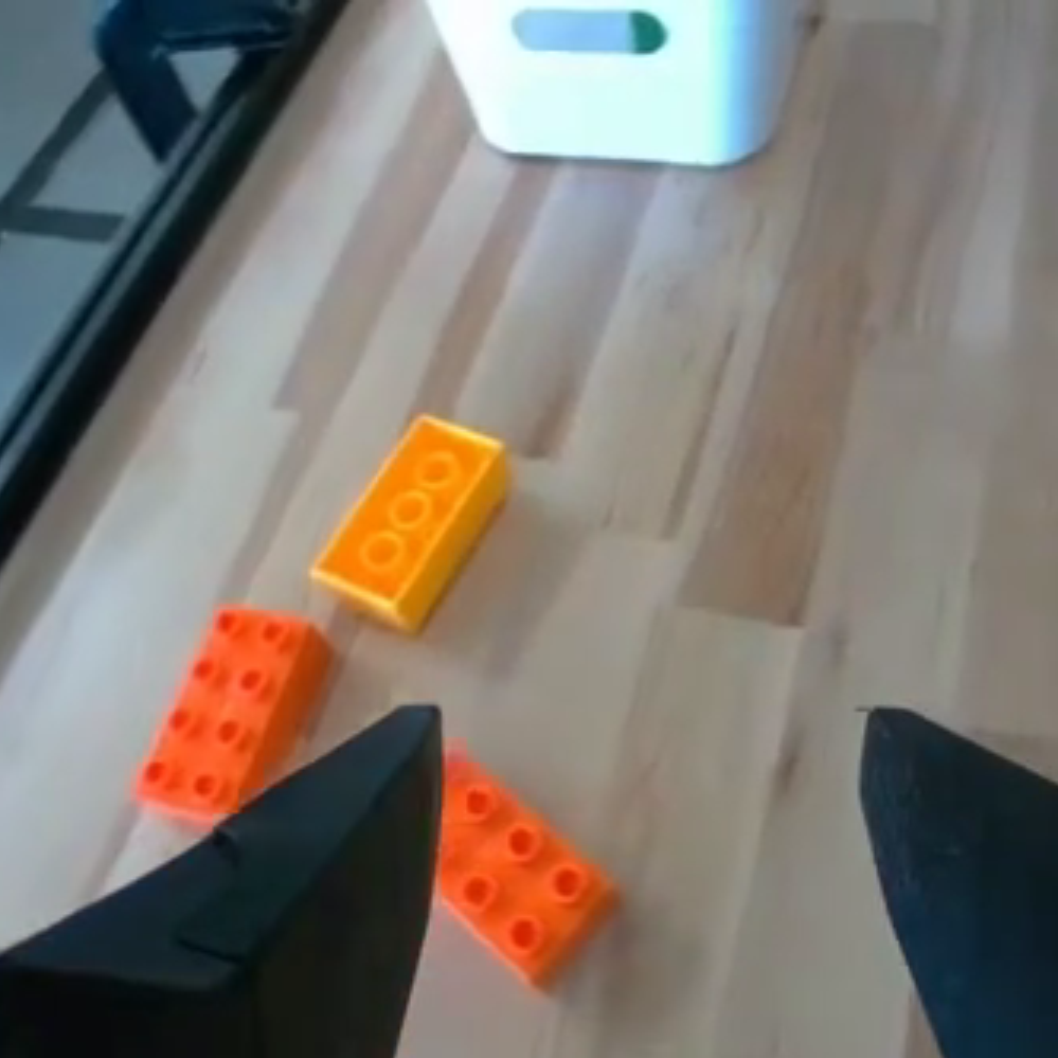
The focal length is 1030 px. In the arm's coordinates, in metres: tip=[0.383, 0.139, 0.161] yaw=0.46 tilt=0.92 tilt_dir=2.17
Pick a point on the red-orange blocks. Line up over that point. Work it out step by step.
Red-orange blocks: pixel (516, 872)
Where the gripper would land: (749, 1021)
Gap right in the image ≈ -0.055 m
Gap up in the image ≈ 0.034 m
Image right, in the arm's axes = (cos(yaw), sin(yaw)) = (cos(0.46), sin(0.46)) = (0.896, 0.444)
Image up, in the arm's axes = (-sin(yaw), cos(yaw)) = (-0.444, 0.896)
Move = gap right · image right + gap up · image up = -0.055 · (0.896, 0.444) + 0.034 · (-0.444, 0.896) = (-0.064, 0.006) m
Goal = tip + move = (0.383, 0.139) + (-0.064, 0.006) = (0.319, 0.145) m
Length of the move = √((-0.064)² + 0.006²) = 0.064 m
Lined up before the move (within 0.02 m)? 0.064 ≥ 0.02, so no
